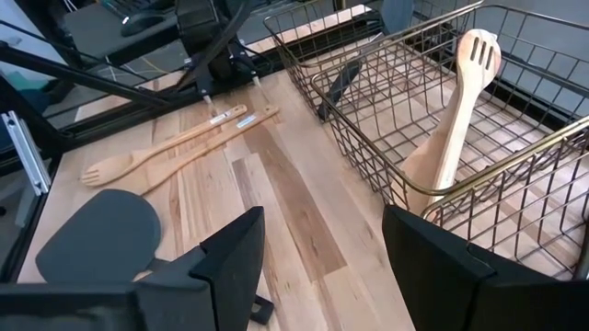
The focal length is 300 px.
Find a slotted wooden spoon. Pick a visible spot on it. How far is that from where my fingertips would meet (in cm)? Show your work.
Where the fingertips would meet: pixel (329, 216), depth ≈ 10.9 cm
Slotted wooden spoon: pixel (107, 170), depth ≈ 50.6 cm
Ahead = object depth - fingertip depth = 50.6 - 10.9 = 39.7 cm
Right of the fingertips ≈ -34.2 cm
Down from the fingertips ≈ -1.0 cm
Distance = √(ahead² + right² + down²) = √(39.7² + (-34.2)² + (-1.0)²) = 52.4 cm
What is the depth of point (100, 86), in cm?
53.3
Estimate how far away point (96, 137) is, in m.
0.588
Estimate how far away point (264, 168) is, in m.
0.440
